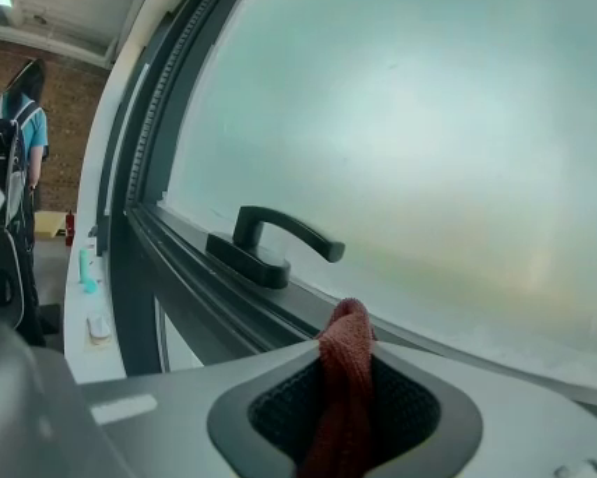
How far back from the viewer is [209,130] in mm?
355

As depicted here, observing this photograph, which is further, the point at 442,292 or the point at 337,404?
the point at 442,292

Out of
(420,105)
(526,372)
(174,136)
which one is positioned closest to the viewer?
(526,372)

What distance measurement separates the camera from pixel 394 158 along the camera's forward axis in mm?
147

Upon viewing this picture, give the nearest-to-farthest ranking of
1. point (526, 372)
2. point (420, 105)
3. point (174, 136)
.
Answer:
point (526, 372)
point (420, 105)
point (174, 136)

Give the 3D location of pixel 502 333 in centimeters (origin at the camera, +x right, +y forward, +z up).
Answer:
(13.5, 9.4, -6.7)

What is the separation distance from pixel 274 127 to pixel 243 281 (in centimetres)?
17.6

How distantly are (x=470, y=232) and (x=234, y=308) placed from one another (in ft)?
0.60

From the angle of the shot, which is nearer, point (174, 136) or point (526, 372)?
point (526, 372)

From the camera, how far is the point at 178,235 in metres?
0.28

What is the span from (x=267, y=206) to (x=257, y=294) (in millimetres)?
104

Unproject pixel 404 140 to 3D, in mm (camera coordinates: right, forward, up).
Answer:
(80, 142, 79)

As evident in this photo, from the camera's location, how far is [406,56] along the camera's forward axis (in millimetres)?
138

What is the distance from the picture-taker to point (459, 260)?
0.12 metres

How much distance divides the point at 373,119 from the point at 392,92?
0.03m

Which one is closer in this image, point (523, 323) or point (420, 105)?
point (523, 323)

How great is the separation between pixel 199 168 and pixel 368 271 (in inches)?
13.60

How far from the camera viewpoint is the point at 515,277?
3.60 inches

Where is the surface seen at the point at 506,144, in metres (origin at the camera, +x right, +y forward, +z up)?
(0.139, 0.093, 0.068)

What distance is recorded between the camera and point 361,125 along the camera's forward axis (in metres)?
0.17

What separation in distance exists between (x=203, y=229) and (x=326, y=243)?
267 mm

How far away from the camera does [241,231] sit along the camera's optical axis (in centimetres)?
20.7

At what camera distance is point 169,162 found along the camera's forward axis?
46.1 cm
